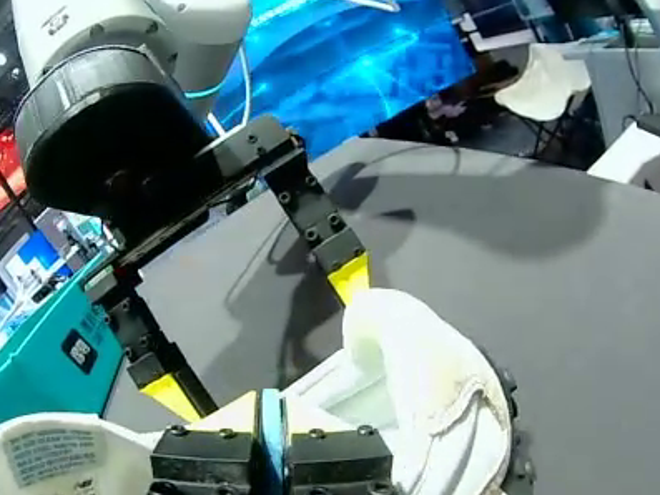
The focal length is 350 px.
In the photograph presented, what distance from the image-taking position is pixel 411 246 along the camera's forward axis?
1.113 feet

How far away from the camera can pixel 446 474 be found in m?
0.072

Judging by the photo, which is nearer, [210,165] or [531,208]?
[210,165]

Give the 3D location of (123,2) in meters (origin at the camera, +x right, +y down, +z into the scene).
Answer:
(-0.111, -0.144, 0.139)

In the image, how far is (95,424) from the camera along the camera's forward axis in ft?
0.271

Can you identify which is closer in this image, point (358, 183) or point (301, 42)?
point (358, 183)

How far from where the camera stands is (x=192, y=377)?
157mm

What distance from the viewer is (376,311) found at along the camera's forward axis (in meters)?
0.095

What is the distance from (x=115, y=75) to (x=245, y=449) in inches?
4.61

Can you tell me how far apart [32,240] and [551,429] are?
21.403 feet

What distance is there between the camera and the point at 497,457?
8.3 cm

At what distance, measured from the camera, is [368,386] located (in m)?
0.127

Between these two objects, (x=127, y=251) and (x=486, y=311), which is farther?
(x=486, y=311)

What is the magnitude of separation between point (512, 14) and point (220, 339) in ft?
17.212

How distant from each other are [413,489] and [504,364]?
0.454 ft

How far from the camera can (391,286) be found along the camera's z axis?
0.304 meters

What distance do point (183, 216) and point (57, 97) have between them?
0.086m

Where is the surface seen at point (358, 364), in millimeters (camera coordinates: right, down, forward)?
(11, 41, 119)

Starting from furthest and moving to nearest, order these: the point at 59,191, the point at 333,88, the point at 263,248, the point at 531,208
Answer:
the point at 333,88 → the point at 263,248 → the point at 531,208 → the point at 59,191

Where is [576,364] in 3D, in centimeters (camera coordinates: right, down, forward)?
(13.9, 6.1, 15.2)

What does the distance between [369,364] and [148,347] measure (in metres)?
0.107

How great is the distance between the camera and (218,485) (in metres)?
0.061

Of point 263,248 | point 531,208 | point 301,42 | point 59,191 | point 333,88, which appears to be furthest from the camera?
point 333,88
